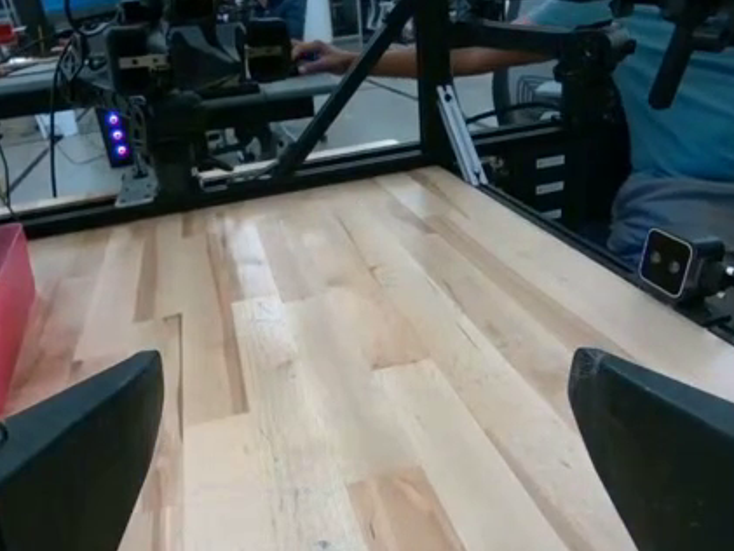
Prompt: Range to the surface at (0, 307) in mm? Format: JSON
Response: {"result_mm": 415}

Prompt: distance camera the surface at (295, 197)
[mm] Format: JSON
Response: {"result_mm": 740}

Prompt: i need the depth for the surface at (393, 295)
[mm] Format: JSON
Response: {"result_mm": 490}

Prompt: What's the distance to the surface at (47, 462) from the camera position in mm? Format: JSON
Response: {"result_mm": 66}

Prompt: Tell me how far it is between the surface at (393, 295) and the surface at (621, 534). [mm] Format: JSON
Response: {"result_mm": 259}

Prompt: how far between the surface at (47, 462) and the surface at (295, 197)
[mm] Format: JSON
Response: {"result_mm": 687}

